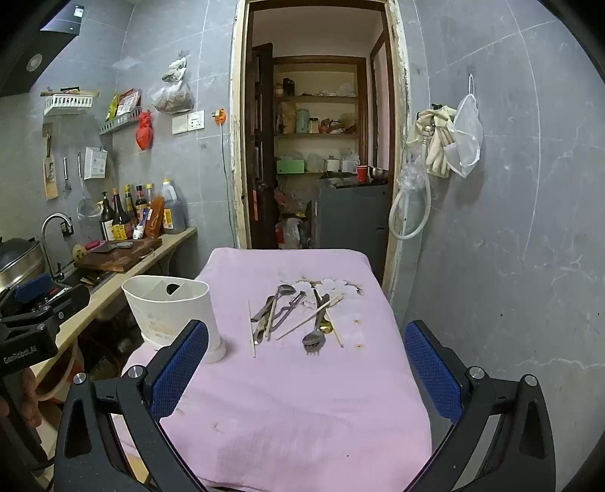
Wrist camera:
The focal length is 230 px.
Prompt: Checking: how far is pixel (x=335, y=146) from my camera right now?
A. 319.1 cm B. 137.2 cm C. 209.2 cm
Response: C. 209.2 cm

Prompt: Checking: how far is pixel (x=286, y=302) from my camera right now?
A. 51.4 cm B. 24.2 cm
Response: A. 51.4 cm

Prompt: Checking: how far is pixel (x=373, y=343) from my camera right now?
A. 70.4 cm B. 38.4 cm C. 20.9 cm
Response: B. 38.4 cm

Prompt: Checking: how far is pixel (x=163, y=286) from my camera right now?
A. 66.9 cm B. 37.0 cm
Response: B. 37.0 cm

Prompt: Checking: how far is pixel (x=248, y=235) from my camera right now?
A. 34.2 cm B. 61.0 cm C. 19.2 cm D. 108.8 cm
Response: D. 108.8 cm

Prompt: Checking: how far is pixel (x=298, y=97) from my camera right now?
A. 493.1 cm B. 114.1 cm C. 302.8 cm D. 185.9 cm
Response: D. 185.9 cm

